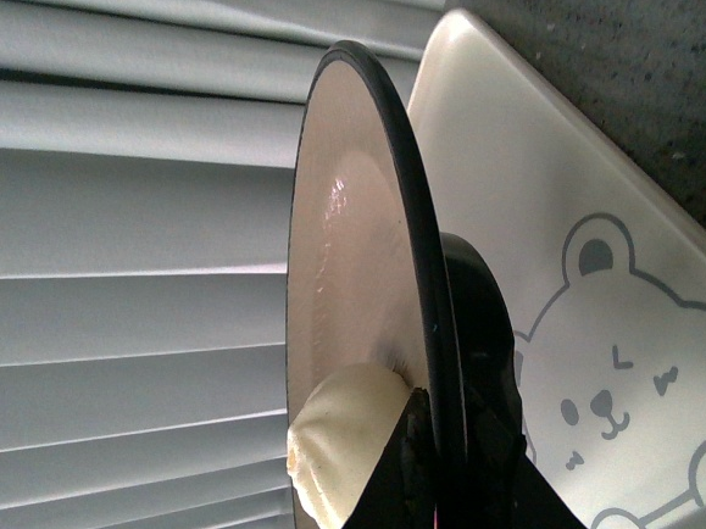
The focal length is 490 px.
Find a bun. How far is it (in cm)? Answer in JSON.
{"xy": [339, 447], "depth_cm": 14.3}
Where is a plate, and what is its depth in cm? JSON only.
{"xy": [355, 215], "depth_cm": 18.7}
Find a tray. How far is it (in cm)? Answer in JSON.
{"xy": [634, 326], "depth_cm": 15.8}
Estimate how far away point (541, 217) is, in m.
0.203
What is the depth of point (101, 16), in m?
0.257
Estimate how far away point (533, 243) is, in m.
0.209
